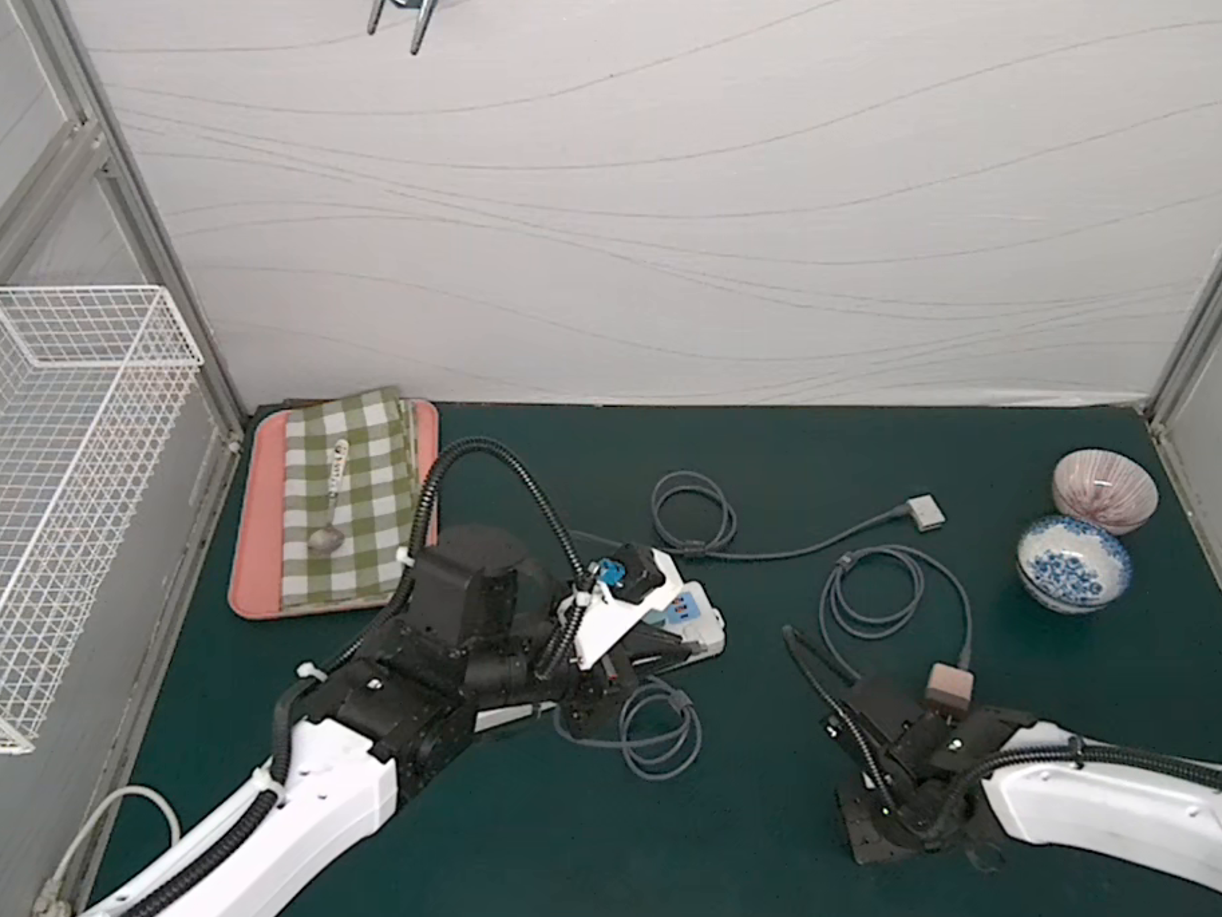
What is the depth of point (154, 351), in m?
0.749
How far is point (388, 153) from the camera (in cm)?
101.0
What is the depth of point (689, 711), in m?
0.926
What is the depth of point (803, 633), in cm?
103.0
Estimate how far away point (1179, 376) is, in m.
1.206
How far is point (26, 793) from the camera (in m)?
0.893
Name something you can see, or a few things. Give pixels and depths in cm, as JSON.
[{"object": "grey cable on teal charger", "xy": [693, 513], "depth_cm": 111.7}, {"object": "white colourful power strip", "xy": [692, 616], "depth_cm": 101.5}, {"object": "silver mp3 player", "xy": [928, 514], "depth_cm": 111.8}, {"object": "grey cable on front charger", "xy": [660, 723], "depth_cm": 95.6}, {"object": "spoon with white handle", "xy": [329, 538], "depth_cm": 109.2}, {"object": "green checkered cloth", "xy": [345, 510], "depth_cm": 113.3}]
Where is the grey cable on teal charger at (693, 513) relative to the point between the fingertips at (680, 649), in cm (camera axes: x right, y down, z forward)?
2.2, -10.1, 36.1
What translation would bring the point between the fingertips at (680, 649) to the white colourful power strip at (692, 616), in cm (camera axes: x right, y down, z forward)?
1.7, 0.5, 25.9
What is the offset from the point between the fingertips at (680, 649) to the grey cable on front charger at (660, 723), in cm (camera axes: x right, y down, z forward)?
-1.6, 10.2, 19.9
